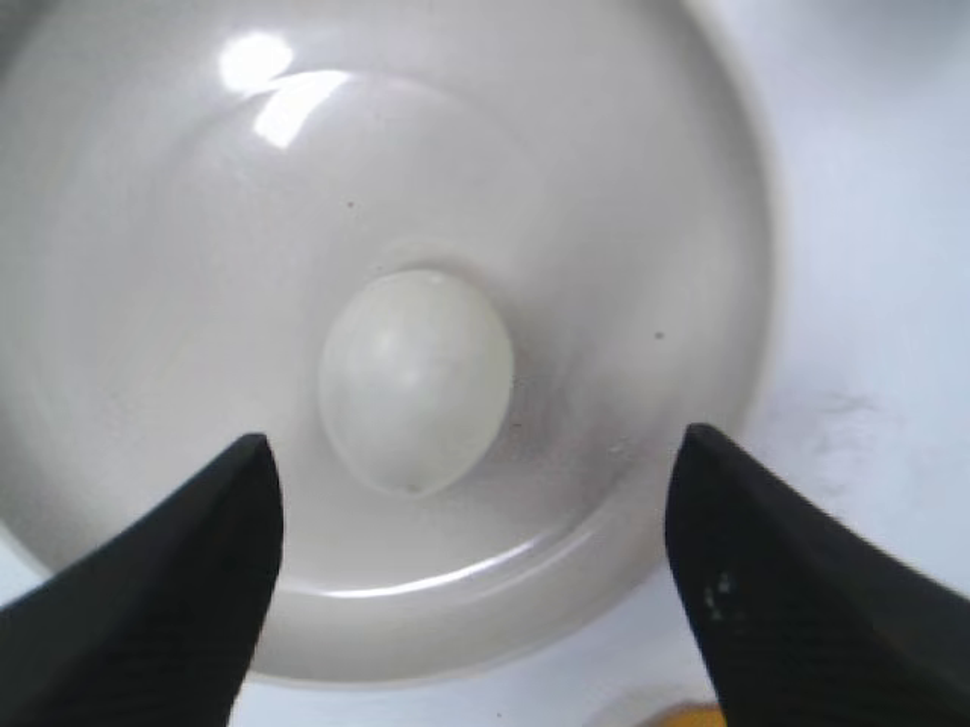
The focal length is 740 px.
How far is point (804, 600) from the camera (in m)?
0.080
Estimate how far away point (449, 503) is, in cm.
23.4
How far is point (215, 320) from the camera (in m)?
0.225
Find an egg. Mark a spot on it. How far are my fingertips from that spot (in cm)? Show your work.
Where the fingertips would meet: at (481, 491), depth ≈ 12.1 cm
Egg: at (417, 380), depth ≈ 22.3 cm
Ahead = object depth − fingertip depth = 22.3 − 12.1 = 10.2 cm
Right of the fingertips ≈ -2.0 cm
Down from the fingertips ≈ -1.2 cm
Total distance = √(ahead² + right² + down²) = √(10.2² + (-2.0)² + (-1.2)²) = 10.5 cm
